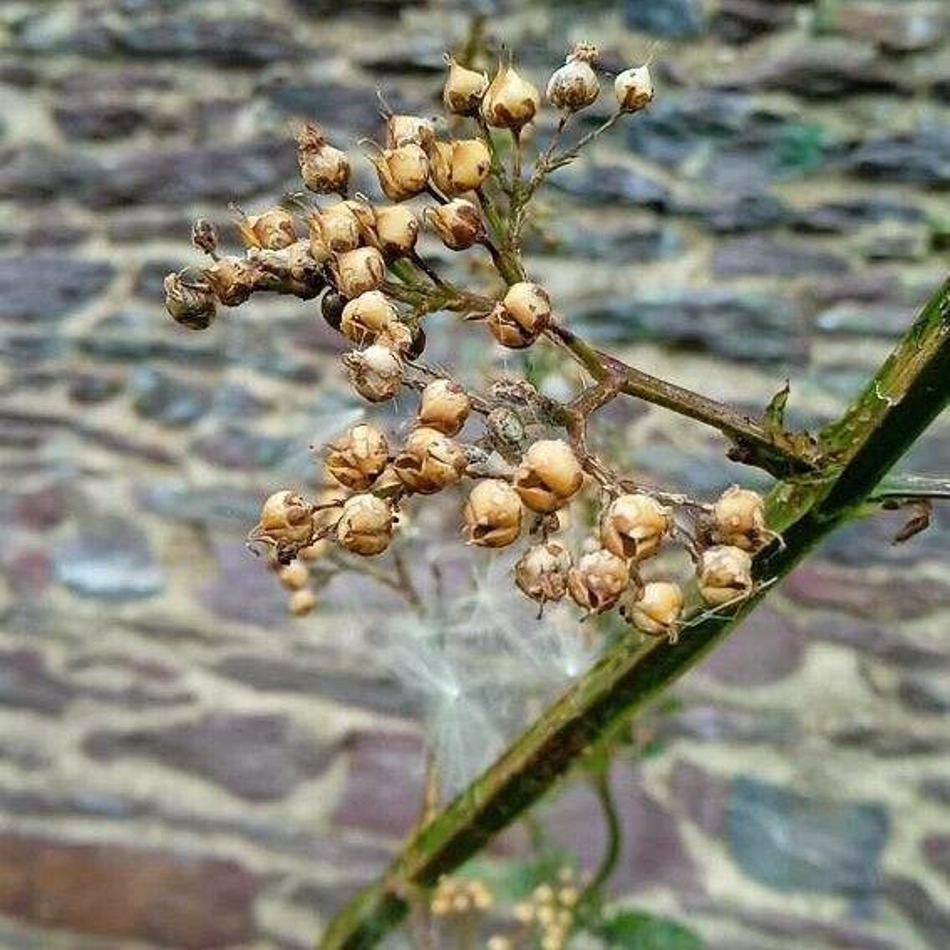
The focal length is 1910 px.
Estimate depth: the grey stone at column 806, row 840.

around 0.996 m

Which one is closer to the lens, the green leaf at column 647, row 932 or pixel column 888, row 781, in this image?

the green leaf at column 647, row 932

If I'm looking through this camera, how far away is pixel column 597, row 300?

around 1.015 m

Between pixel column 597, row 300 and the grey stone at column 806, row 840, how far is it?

around 0.304 m

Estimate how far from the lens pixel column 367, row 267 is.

around 0.378 m

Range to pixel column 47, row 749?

around 1.136 m

